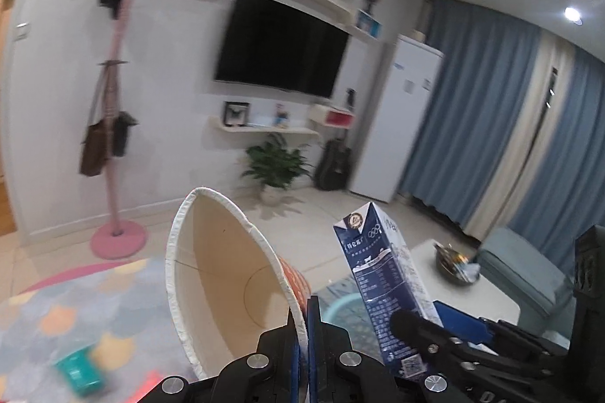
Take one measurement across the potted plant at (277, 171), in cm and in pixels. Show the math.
Physical span ≈ 40.4 cm
Edges: (257, 145), (289, 187)
Apparent span = √((289 - 257)² + (187 - 145)²) = 53 px
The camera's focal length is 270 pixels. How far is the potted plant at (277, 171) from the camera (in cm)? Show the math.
Depth = focal length · physical span / apparent span = 270 · 40.4 / 53 = 205.8 cm
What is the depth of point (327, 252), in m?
1.805
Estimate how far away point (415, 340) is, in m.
0.139
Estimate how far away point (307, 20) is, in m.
1.467
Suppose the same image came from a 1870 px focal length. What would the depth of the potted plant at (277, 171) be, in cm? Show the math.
Depth = focal length · physical span / apparent span = 1870 · 40.4 / 53 = 1425.4 cm
